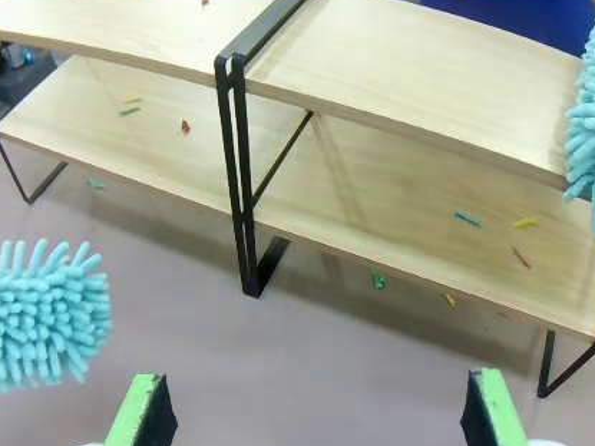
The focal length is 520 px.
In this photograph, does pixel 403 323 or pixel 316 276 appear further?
pixel 316 276

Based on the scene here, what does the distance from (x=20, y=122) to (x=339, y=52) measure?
47.6 cm

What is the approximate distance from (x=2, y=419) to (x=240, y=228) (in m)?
0.398

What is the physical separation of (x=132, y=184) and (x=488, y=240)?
407 mm

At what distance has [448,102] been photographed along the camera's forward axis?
38.9 centimetres

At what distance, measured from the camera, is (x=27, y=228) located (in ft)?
2.399

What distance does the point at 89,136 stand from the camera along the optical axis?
62.5cm

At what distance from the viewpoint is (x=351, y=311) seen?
657 millimetres

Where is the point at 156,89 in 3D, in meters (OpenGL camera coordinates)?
(-0.195, 0.186, -0.685)

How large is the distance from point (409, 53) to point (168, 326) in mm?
439

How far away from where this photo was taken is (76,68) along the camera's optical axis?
2.360 feet

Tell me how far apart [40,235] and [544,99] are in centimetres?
69.7

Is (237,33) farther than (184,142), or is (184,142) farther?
(184,142)

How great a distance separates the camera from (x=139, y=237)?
0.726 metres

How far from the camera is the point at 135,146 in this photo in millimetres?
613

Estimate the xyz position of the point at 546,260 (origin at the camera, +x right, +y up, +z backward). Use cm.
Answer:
(27.1, -3.9, -51.6)

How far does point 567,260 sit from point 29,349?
1.723 ft

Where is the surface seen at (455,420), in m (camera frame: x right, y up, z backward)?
(0.188, -0.236, -0.566)

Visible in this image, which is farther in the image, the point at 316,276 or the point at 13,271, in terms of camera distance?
the point at 316,276

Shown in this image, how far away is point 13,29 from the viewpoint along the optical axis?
1.547 feet

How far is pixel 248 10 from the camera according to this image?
0.475m

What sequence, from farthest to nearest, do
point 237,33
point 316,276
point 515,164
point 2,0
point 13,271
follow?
point 316,276 > point 2,0 > point 237,33 > point 515,164 > point 13,271

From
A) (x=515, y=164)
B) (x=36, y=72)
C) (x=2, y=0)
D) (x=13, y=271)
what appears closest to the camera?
(x=13, y=271)
